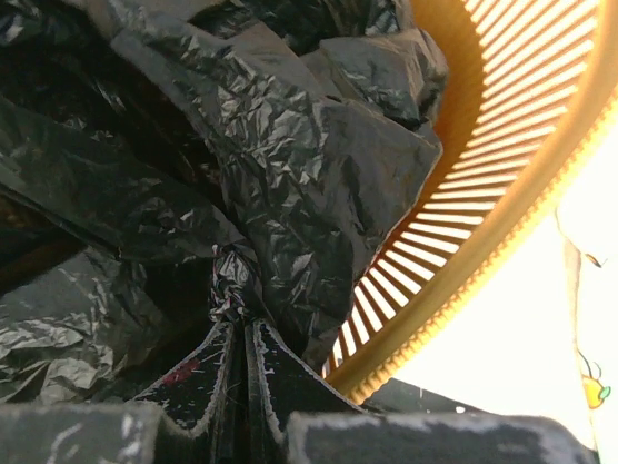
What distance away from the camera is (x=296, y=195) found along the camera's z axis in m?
0.13

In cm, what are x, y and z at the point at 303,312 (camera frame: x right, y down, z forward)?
(-0.2, 2.2, 13.1)

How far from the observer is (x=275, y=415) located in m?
0.07

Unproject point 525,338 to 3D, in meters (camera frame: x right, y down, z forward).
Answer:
(0.173, 0.086, 0.404)

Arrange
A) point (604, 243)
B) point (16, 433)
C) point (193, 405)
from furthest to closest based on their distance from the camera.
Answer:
point (604, 243) > point (193, 405) > point (16, 433)

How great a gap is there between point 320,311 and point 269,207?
32 mm

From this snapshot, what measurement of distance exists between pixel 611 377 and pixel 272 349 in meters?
0.38

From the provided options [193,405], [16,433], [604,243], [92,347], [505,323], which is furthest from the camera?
[505,323]

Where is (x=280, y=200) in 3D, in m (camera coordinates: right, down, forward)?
(-0.008, -0.008, 0.130)

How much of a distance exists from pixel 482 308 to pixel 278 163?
1.077ft

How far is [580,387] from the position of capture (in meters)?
0.40

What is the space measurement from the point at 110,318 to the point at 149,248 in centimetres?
3.4

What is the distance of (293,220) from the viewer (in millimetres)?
131

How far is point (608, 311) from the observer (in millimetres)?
379

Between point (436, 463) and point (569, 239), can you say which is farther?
point (569, 239)

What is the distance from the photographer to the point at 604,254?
374 millimetres

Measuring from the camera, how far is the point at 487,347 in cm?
40.7

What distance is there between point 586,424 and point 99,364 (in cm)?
39.2

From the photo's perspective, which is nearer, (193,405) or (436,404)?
(193,405)

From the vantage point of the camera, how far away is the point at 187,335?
0.502ft

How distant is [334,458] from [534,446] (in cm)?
1.4

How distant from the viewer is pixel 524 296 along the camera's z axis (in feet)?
1.33
